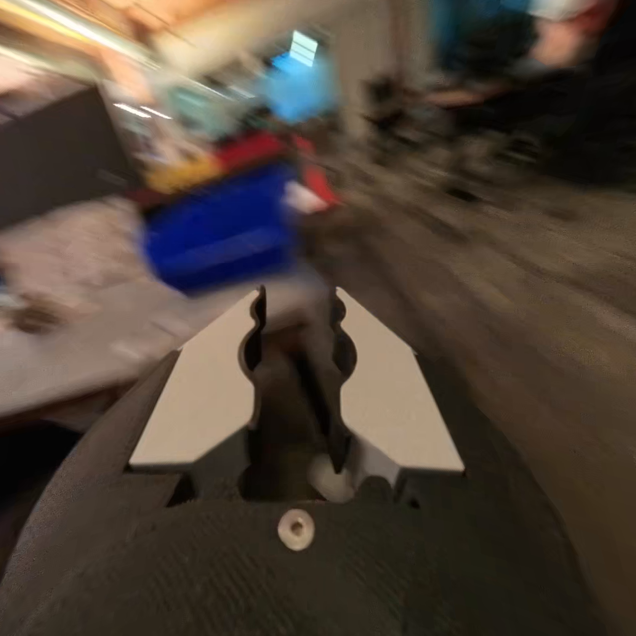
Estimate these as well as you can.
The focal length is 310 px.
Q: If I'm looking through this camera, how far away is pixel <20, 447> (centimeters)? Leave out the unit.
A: 39.2
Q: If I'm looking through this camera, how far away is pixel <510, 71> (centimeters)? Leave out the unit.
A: 192.0
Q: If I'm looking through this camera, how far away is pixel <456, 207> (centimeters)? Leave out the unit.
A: 230.3
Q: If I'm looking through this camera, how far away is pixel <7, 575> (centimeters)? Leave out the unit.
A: 4.5
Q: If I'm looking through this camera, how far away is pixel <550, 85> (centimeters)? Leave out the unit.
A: 174.1
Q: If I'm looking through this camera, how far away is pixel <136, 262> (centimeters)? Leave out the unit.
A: 69.7
